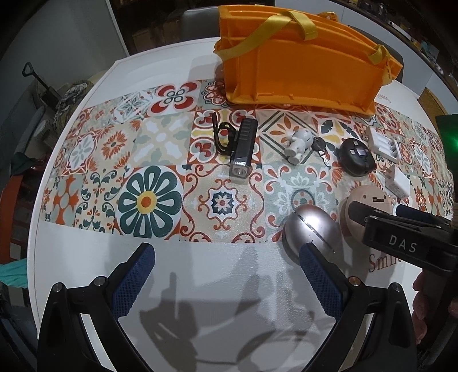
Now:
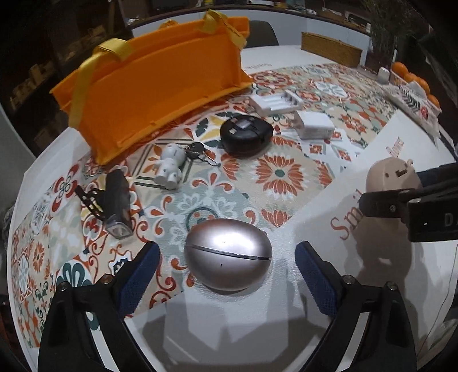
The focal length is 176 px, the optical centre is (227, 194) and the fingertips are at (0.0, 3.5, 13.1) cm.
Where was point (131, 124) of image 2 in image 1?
[272, 85]
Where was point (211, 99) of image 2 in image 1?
[342, 108]
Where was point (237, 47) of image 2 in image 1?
[383, 85]
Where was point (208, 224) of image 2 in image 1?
[314, 208]
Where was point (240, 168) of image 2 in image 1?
[341, 180]
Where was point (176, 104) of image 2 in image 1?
[314, 94]
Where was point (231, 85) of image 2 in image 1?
[359, 105]
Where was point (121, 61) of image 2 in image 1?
[304, 39]
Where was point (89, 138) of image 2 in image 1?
[230, 72]
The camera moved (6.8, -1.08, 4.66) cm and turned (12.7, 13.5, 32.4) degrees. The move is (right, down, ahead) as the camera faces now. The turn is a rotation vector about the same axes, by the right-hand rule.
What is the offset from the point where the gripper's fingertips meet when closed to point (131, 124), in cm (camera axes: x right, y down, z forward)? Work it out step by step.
In image 1: (272, 85)
Lens distortion: too large to triangulate
Estimated depth ≈ 20.3 cm
Right of the camera ≈ -13.1 cm
Down from the camera ≈ -9.7 cm
From the fingertips = (right, down, depth) - fingertips = (-13.1, -9.7, 20.3) - (0.0, 3.5, 13.1) = (-13.1, -13.2, 7.2) cm
If I closed now, would that point be between the fingertips? no
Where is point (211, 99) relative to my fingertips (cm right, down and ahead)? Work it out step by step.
In image 1: (342, 108)
Lens distortion: too large to triangulate
Estimated depth ≈ 24.4 cm
Right of the camera ≈ -2.4 cm
Down from the camera ≈ -14.8 cm
From the fingertips = (right, down, depth) - fingertips = (-2.4, -14.8, 24.4) - (0.0, 3.5, 13.1) = (-2.4, -18.3, 11.3) cm
If I closed now, would that point be between the fingertips? no
